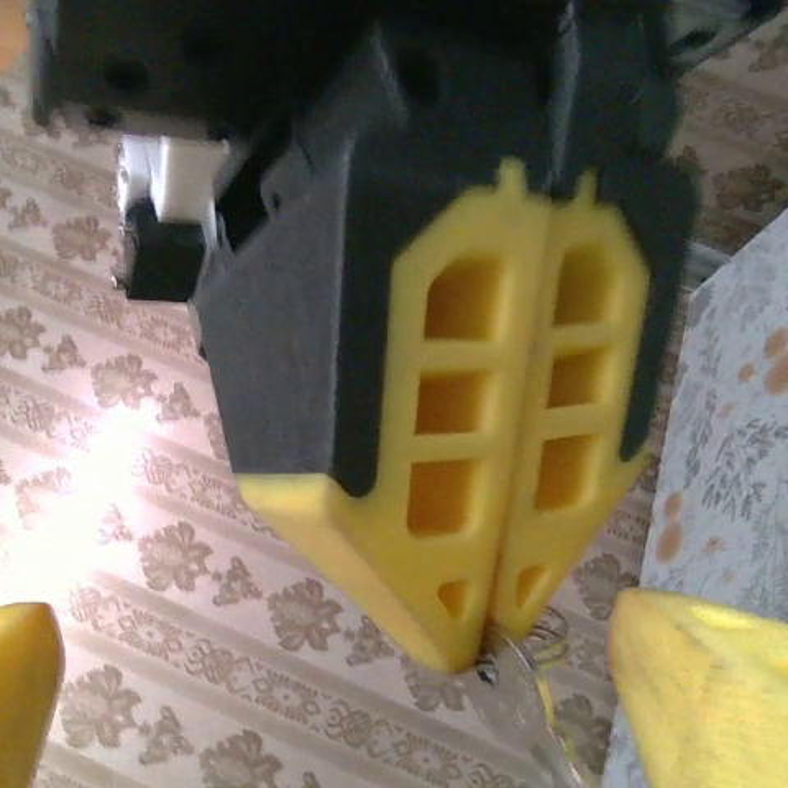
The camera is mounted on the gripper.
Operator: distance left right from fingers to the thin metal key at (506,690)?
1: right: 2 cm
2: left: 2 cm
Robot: 1
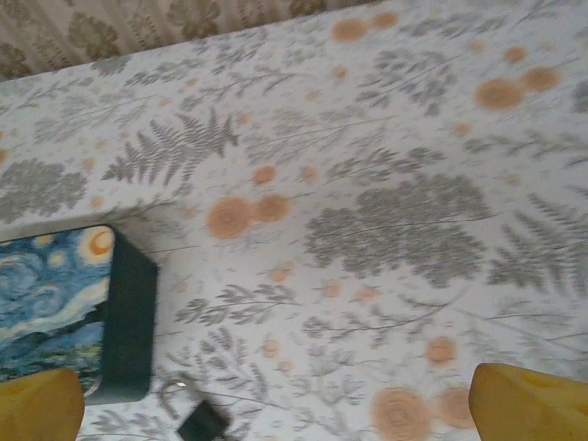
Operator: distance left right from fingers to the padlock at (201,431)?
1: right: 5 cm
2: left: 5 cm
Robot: 2
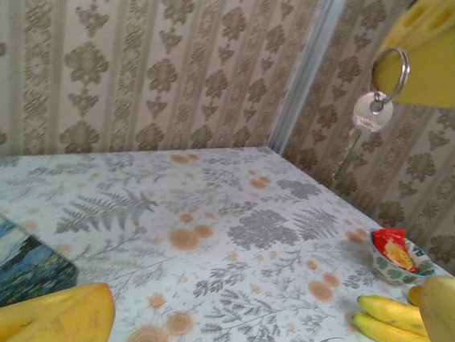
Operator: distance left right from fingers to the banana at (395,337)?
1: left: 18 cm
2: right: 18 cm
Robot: 2
